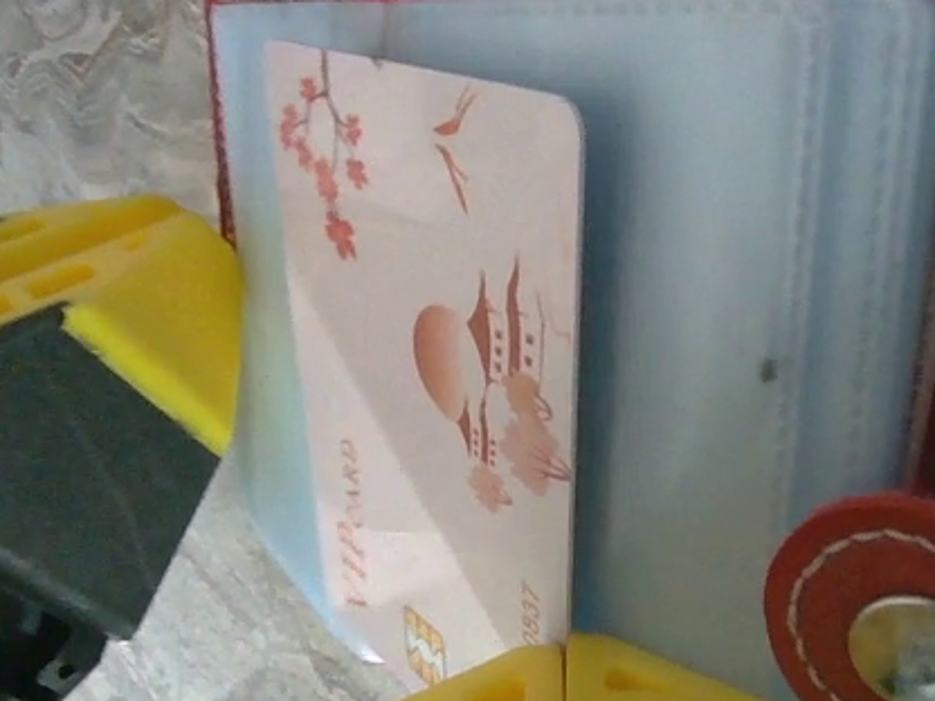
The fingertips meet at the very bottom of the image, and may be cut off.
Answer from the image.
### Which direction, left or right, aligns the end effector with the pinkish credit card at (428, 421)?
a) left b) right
a

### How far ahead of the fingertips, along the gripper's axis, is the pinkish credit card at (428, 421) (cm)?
2.6 cm

